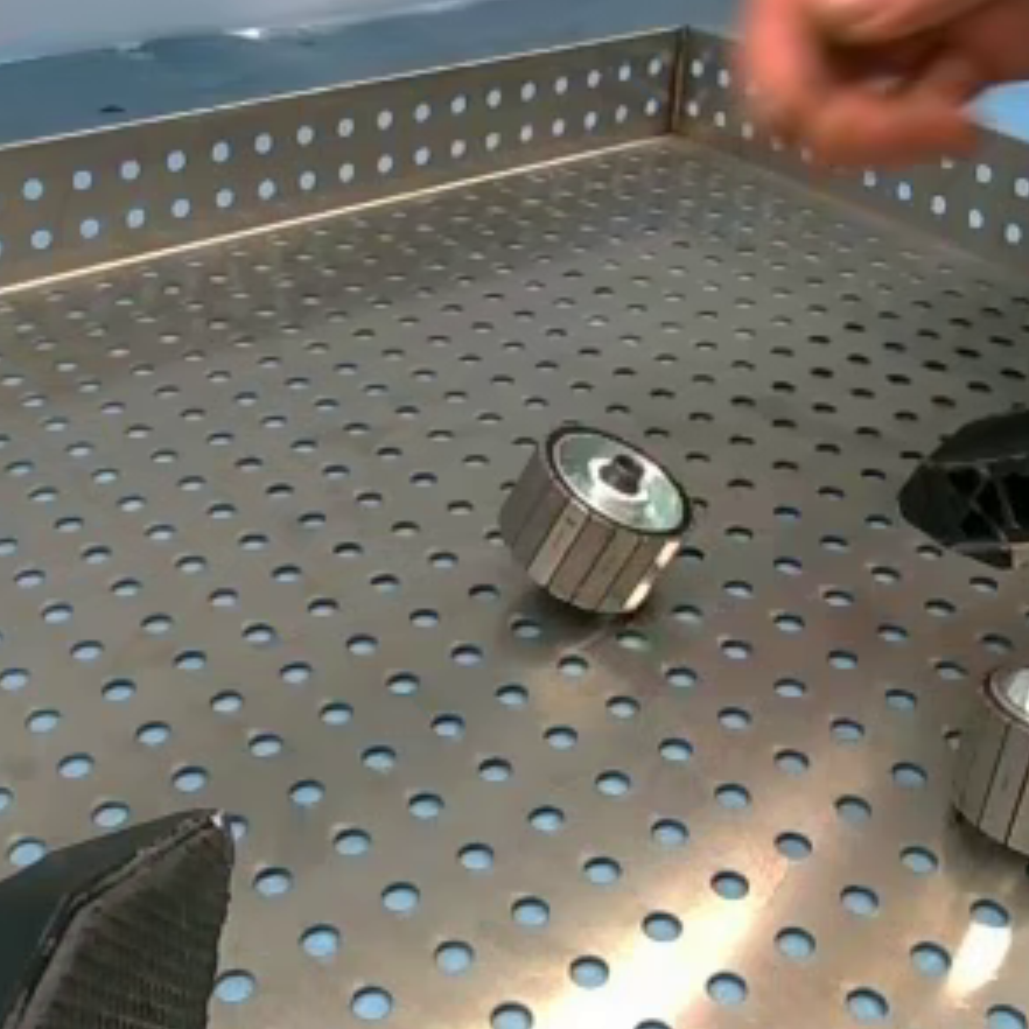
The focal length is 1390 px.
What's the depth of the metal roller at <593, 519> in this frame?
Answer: 29.3 centimetres
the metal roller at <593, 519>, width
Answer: 3.7 centimetres
